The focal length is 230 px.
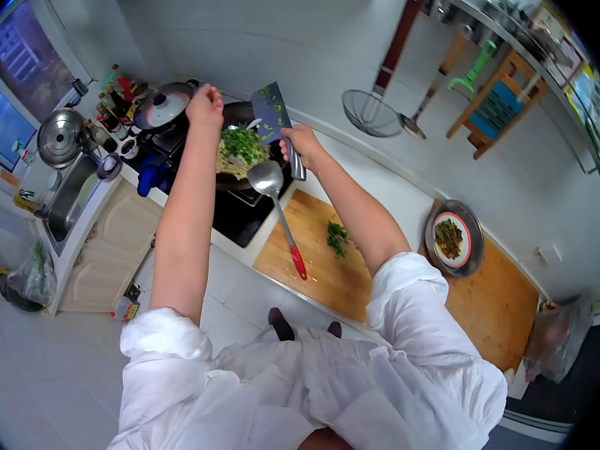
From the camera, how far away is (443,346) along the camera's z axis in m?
0.175

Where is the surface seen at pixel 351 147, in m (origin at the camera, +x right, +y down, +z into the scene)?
(0.209, -0.305, 0.862)

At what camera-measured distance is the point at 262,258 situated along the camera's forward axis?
70.3cm

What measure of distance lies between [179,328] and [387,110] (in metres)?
0.557

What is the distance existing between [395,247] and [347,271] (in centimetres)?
38.7

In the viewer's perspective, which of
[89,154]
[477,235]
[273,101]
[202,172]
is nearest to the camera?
[202,172]

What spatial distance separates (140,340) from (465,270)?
95.2 centimetres

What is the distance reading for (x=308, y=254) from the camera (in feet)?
2.327

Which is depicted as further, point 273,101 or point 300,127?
point 273,101

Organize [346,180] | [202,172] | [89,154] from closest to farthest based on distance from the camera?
1. [202,172]
2. [346,180]
3. [89,154]

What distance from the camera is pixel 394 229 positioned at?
331 millimetres

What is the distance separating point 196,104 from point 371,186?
2.646 ft

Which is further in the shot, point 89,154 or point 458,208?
point 89,154

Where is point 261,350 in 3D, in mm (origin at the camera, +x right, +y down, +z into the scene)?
(-50, 170, 277)

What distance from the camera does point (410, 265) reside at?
0.269 meters

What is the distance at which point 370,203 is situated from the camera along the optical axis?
36.1 cm

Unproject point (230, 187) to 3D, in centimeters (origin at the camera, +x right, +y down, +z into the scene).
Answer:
(-21.9, -12.2, 70.6)

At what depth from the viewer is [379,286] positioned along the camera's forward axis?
0.280 m

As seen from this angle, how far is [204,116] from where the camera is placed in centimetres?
32.5

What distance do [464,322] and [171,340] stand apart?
0.961 m

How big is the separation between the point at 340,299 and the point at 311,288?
3.89 inches

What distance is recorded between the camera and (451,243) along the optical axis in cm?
73.3
